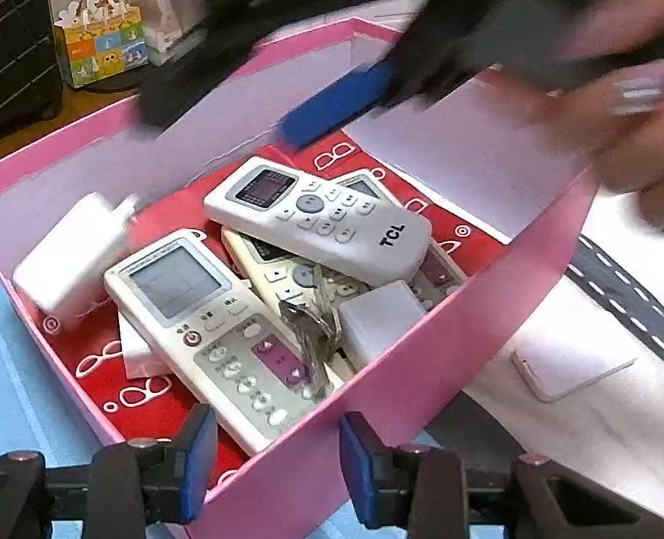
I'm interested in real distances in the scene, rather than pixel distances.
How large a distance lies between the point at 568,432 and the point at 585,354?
56 millimetres

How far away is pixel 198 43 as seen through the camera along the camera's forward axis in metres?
0.137

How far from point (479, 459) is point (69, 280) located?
215 millimetres

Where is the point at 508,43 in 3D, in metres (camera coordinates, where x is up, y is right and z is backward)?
(0.063, 0.050, -0.138)

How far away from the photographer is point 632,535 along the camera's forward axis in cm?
6.3

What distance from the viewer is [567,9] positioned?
120 mm

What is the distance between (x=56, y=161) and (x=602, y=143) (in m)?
0.246

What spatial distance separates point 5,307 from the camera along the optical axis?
0.305 meters

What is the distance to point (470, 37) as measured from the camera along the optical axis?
0.473 ft

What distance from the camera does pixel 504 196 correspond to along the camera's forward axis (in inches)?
13.93

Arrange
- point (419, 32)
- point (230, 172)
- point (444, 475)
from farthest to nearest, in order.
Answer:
point (230, 172) > point (419, 32) > point (444, 475)

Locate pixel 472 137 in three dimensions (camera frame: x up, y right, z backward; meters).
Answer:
(0.088, 0.095, -0.352)

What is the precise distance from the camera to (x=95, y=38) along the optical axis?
141.3 centimetres

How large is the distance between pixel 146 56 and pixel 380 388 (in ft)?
5.558

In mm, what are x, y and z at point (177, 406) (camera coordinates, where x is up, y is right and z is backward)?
(-64, -72, -244)

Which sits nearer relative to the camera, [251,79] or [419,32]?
[419,32]

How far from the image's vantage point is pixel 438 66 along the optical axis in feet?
0.530

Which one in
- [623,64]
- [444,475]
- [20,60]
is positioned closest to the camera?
[444,475]

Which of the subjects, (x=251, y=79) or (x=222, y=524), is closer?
(x=222, y=524)

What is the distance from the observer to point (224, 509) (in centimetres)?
13.6

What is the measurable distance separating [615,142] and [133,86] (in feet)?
5.346

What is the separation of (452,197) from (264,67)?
161 millimetres

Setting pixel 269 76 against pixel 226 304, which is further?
pixel 269 76
